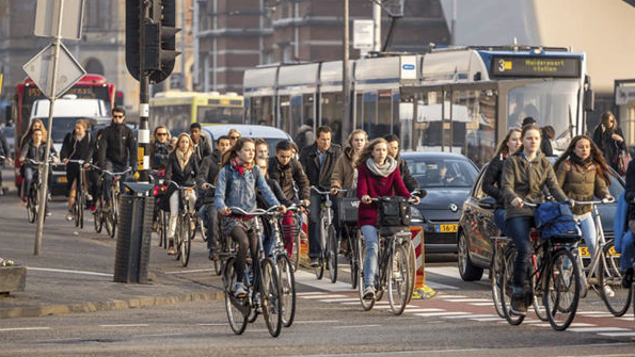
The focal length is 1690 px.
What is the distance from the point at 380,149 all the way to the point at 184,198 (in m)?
6.37

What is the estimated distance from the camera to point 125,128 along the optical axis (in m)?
24.8

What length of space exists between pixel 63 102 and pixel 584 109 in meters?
16.4

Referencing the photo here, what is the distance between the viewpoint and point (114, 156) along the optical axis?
24.7 metres

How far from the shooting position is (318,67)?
38541 millimetres

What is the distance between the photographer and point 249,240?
13026 mm

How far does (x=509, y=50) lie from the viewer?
28.8m

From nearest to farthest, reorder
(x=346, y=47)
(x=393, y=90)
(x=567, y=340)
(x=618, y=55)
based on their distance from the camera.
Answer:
(x=567, y=340), (x=393, y=90), (x=346, y=47), (x=618, y=55)

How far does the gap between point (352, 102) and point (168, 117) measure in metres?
18.8

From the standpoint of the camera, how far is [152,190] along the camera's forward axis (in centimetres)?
1749

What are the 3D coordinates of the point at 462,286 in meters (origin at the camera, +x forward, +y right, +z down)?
(17.53, 1.51, 1.12)

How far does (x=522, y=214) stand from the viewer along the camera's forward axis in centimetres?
1337

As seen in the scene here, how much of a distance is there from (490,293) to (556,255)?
12.1 feet

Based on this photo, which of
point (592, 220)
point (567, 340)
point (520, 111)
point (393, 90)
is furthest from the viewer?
point (393, 90)

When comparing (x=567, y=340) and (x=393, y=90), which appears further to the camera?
(x=393, y=90)

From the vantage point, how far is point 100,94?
156 ft

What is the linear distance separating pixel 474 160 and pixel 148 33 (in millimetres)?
12853

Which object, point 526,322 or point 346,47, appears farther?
point 346,47

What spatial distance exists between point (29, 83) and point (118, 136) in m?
21.2

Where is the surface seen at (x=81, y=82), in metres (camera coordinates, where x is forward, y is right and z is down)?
(47.22, -6.58, -2.68)

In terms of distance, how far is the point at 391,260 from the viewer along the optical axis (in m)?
14.7

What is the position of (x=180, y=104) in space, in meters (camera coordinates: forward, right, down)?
(52.30, -4.22, -2.28)
